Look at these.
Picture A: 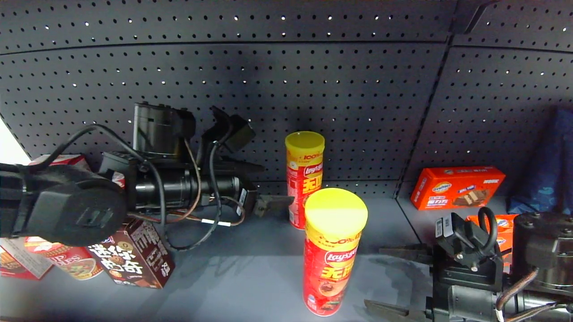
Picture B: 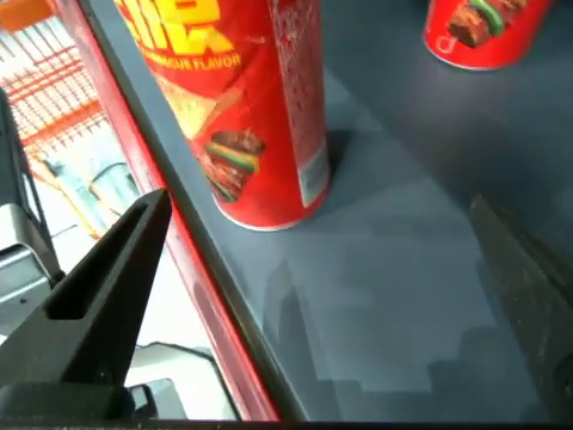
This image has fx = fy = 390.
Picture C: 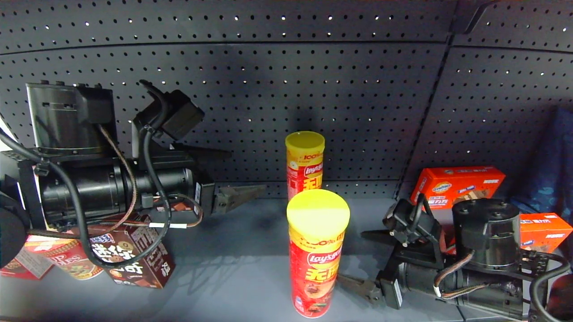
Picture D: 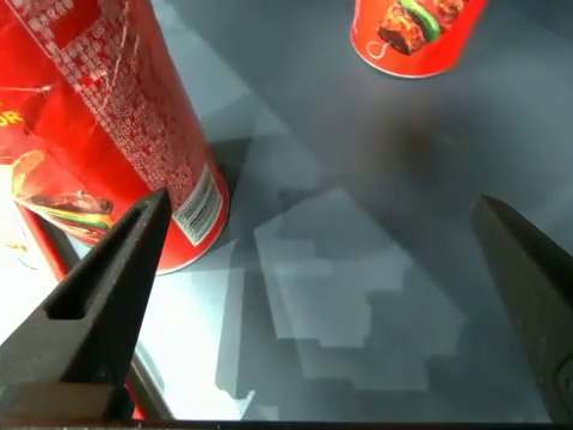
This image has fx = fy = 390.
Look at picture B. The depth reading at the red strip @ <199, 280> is twenty centimetres.
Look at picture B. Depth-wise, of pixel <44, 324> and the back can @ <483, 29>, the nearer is pixel <44, 324>.
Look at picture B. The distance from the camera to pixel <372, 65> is twenty-seven centimetres.
